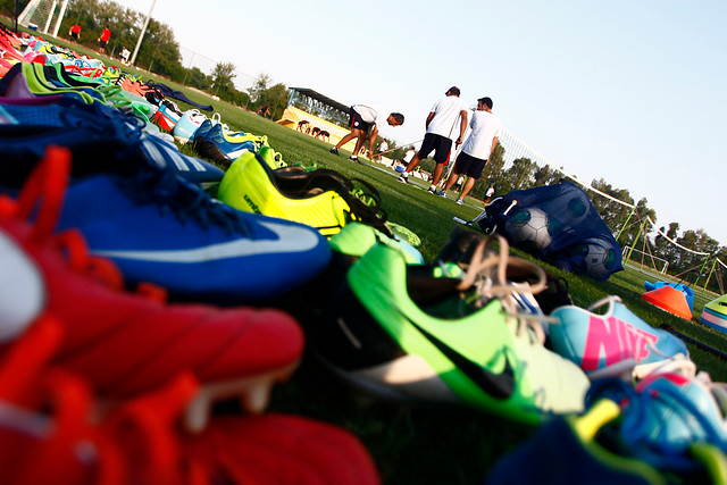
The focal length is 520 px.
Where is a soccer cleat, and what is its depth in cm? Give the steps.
Position in the image: (191, 237)
Edge pixels: (66, 203), (323, 269)
Span in pixels = √((323 - 66)² + (269 - 203)²) = 265 px
True span ≈ 23.8 cm
Depth = focal length × true span / span in pixels = 520 × 23.8 / 265 = 46.7 cm
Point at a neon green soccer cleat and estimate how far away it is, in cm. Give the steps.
Position in the image: (441, 345)
Edge pixels: (327, 302), (584, 391)
Span in pixels = √((584 - 327)² + (391 - 302)²) = 272 px
True span ≈ 25.2 cm
Depth = focal length × true span / span in pixels = 520 × 25.2 / 272 = 48.2 cm
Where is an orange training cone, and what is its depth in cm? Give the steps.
Position in the image: (669, 301)
Edge pixels: (646, 292), (691, 311)
Span in pixels = √((691 - 646)² + (311 - 292)²) = 49 px
True span ≈ 18.3 cm
Depth = focal length × true span / span in pixels = 520 × 18.3 / 49 = 194.2 cm
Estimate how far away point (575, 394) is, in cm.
52.5
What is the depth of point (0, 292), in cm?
27.1
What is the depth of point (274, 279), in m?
0.494
